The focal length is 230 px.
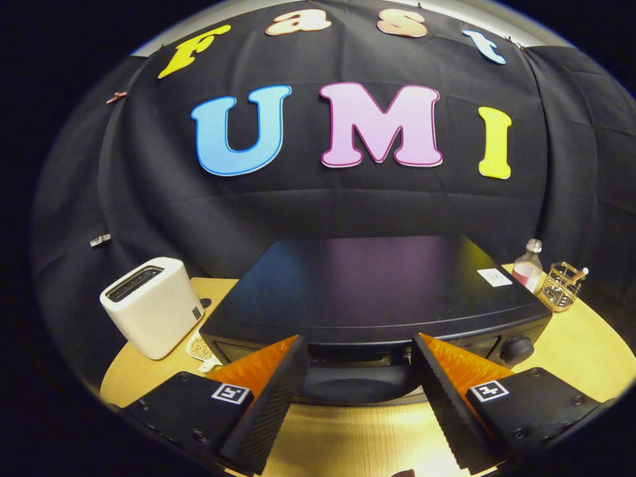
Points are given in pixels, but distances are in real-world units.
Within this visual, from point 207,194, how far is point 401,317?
2.274 feet

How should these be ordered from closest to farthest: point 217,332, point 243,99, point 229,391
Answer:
point 229,391
point 217,332
point 243,99

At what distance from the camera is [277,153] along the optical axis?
600mm

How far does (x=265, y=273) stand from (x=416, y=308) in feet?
0.552

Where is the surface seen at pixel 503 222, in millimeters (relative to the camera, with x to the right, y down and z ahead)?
(664, -75, 619)

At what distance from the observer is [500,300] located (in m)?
0.148

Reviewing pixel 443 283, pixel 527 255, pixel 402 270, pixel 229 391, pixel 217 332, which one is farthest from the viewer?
pixel 527 255

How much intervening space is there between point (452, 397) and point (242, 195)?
0.696m

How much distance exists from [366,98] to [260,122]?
0.310 metres

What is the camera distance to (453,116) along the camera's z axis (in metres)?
0.508

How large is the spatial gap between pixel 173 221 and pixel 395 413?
847 mm

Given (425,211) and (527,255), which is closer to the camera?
(527,255)

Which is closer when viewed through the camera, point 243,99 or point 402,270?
point 402,270

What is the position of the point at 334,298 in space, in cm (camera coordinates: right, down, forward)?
(1.4, 6.1, 19.6)

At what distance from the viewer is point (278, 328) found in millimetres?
163

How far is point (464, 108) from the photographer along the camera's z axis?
49.2cm

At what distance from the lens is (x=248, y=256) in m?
0.725

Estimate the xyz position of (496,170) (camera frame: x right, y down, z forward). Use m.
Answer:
(0.585, -0.279, 0.556)

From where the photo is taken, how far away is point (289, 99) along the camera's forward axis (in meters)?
0.535

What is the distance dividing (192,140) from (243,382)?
2.534ft

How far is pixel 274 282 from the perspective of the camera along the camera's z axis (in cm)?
23.3

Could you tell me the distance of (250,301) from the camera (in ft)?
0.667

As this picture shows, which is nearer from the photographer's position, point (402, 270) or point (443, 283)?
point (443, 283)
